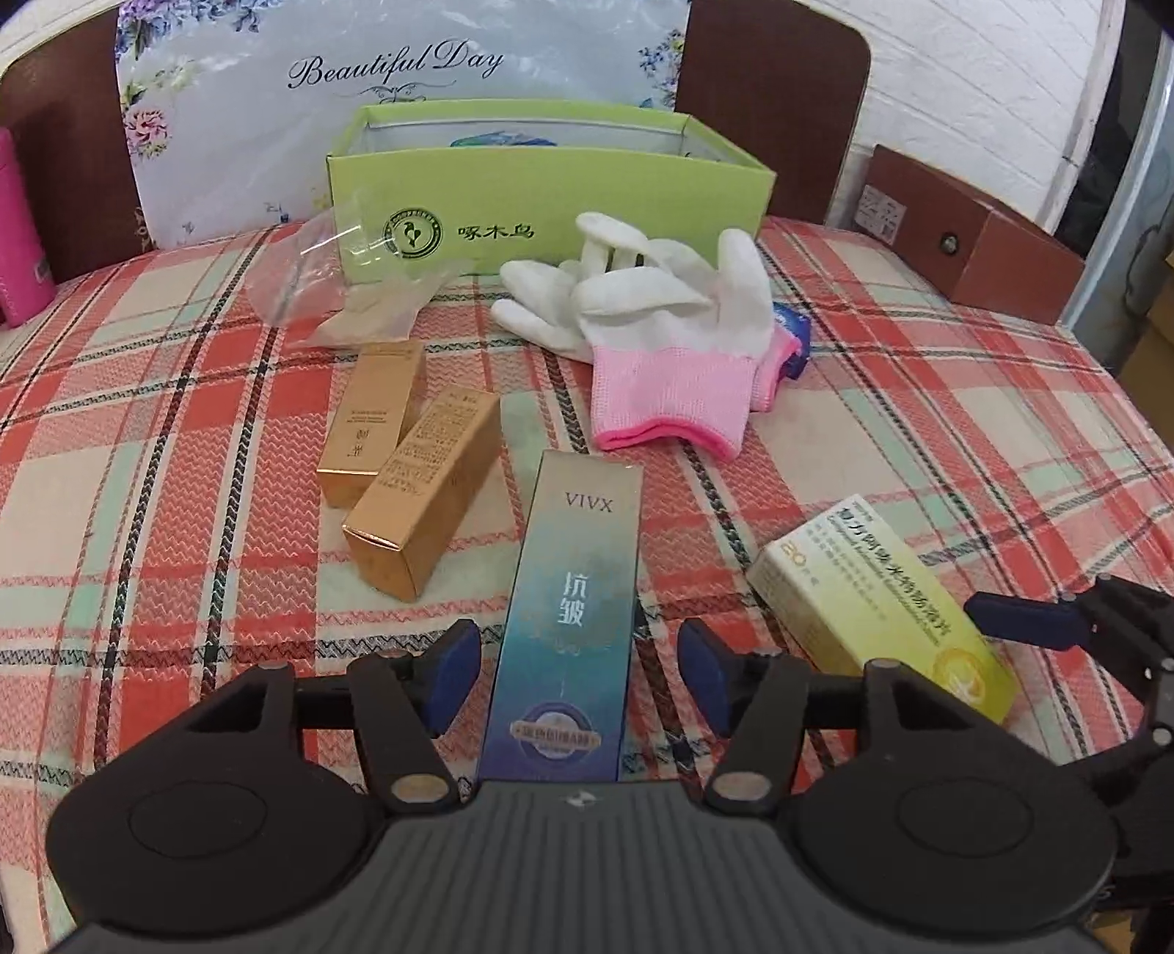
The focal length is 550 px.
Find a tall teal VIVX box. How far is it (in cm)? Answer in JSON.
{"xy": [560, 687], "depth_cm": 14.5}
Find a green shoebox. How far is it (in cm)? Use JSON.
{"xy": [540, 164], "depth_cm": 26.9}
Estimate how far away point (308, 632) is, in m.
0.169
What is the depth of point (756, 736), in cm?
7.2
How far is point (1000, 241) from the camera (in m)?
0.372
